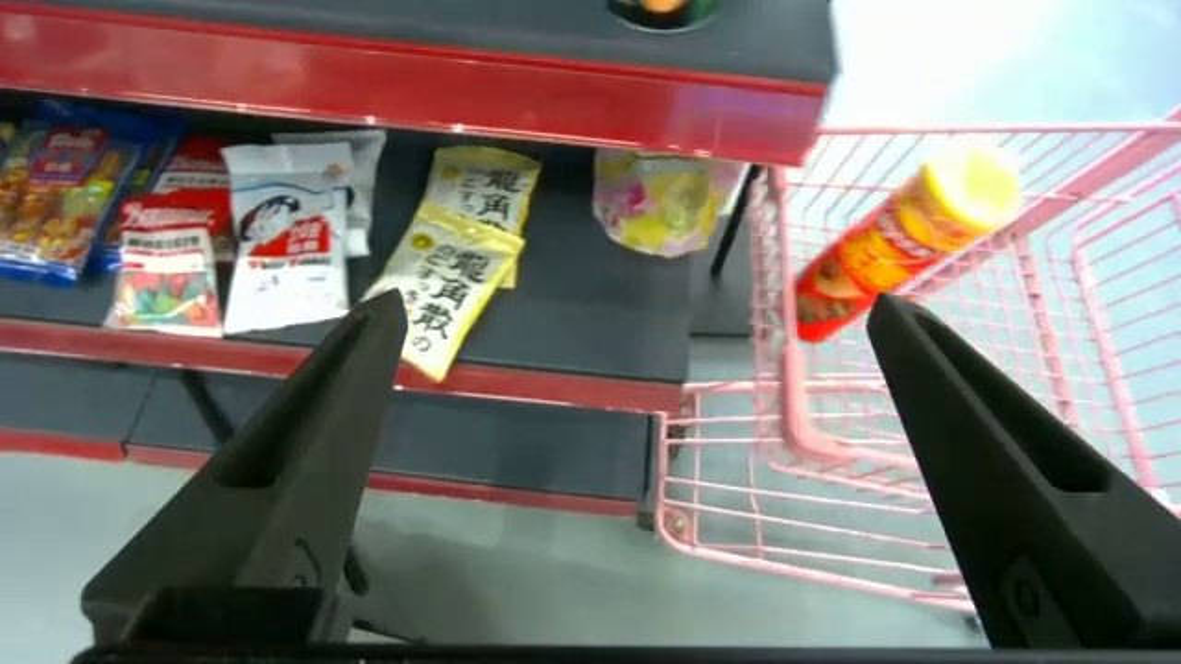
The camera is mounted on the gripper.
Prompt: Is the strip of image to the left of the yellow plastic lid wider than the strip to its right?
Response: Yes.

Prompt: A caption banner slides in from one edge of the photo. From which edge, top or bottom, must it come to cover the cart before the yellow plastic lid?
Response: Bottom.

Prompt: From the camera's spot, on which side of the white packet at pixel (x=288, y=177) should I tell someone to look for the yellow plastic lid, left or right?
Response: Right.

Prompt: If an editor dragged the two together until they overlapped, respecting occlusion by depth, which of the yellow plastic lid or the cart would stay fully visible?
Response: The yellow plastic lid.

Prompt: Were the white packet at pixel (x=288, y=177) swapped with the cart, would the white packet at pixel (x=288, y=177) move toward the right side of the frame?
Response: Yes.

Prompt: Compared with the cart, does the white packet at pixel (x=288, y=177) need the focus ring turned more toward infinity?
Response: No.

